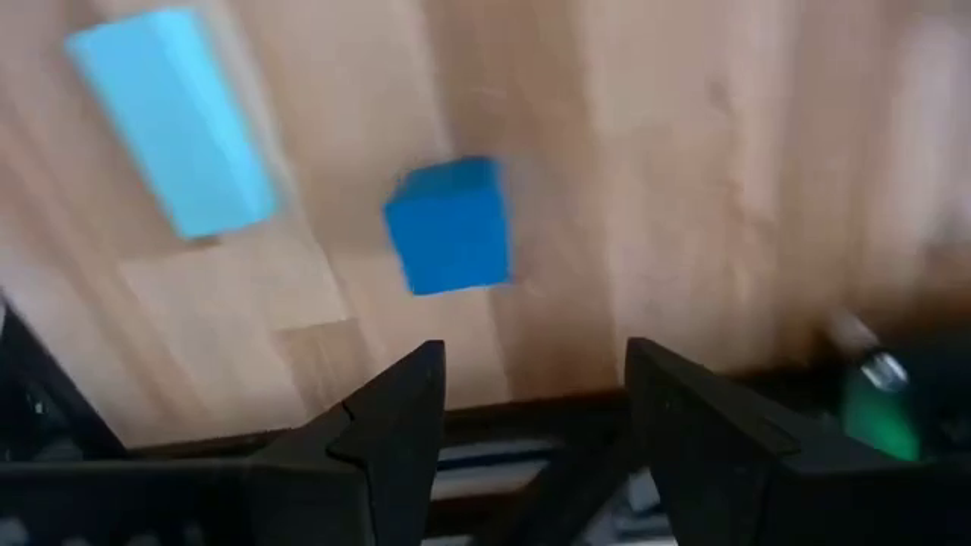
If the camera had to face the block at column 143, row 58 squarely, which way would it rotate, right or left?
Left.
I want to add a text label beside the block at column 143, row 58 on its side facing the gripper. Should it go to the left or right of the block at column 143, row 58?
Right.
